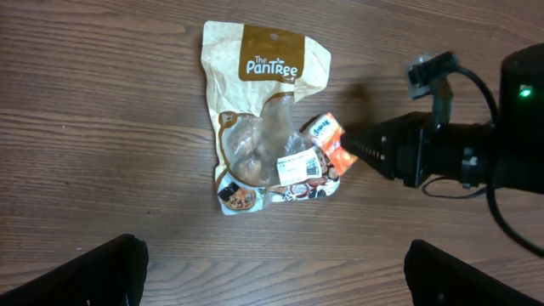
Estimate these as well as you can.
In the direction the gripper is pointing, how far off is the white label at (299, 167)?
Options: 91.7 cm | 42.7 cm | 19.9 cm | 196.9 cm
19.9 cm
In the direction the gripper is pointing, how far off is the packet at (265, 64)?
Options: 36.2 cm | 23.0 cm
23.0 cm
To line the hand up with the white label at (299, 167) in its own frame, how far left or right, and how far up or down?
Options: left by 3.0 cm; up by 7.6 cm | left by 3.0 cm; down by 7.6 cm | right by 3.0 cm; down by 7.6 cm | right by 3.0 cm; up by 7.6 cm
right by 3.0 cm; down by 7.6 cm
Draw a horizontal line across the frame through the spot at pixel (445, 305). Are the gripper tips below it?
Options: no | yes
no
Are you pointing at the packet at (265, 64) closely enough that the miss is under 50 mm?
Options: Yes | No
Yes
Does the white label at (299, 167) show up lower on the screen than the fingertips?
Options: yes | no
no
